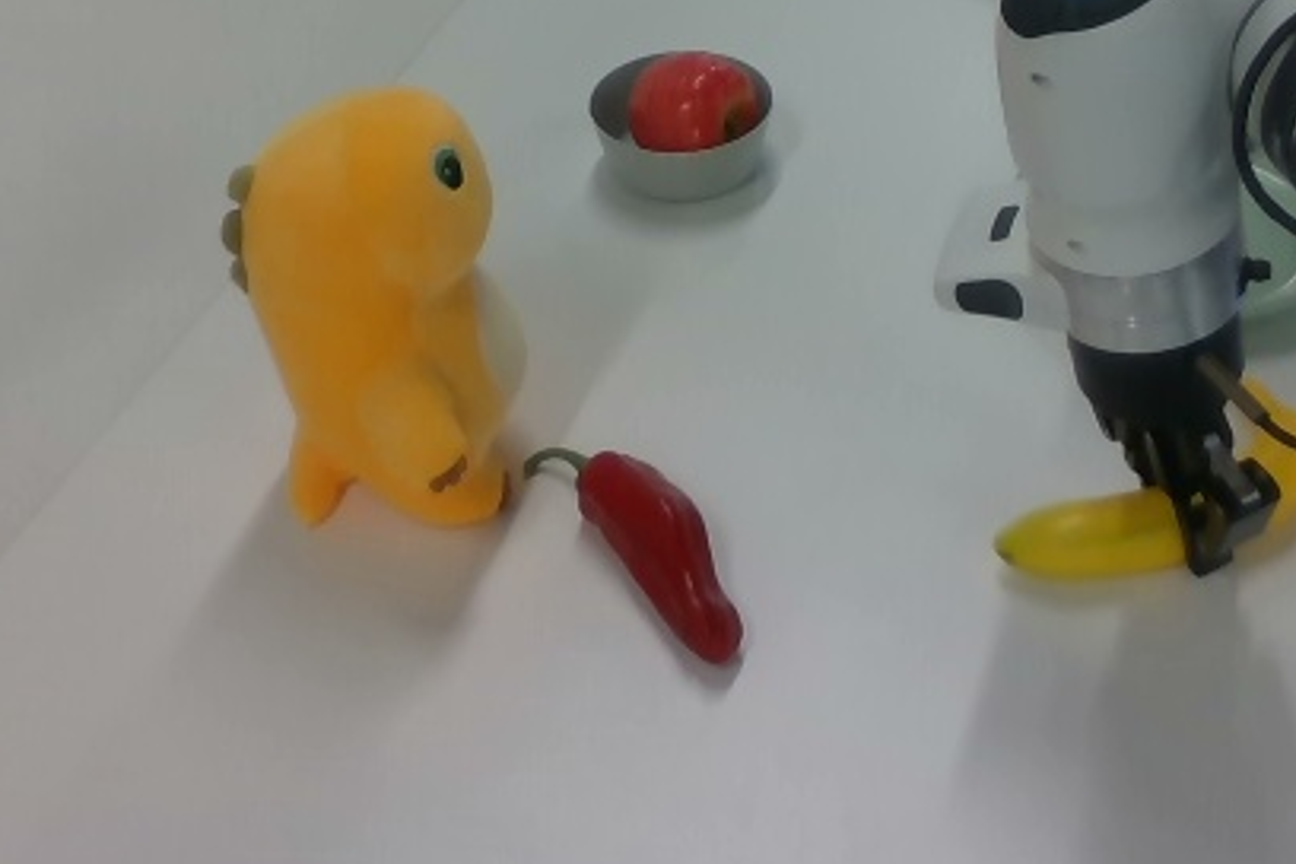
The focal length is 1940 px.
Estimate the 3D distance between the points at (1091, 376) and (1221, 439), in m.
0.066
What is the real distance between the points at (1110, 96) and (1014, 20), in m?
0.047
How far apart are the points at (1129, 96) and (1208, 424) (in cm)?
20.2
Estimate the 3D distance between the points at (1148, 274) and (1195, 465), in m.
0.127
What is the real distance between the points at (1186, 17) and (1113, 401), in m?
0.208
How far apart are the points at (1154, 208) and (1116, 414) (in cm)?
13.5
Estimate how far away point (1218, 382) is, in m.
0.841
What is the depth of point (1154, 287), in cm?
78.4
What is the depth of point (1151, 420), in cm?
84.9
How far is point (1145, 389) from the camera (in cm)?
83.5
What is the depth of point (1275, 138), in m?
0.737
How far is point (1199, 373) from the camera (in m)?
0.830
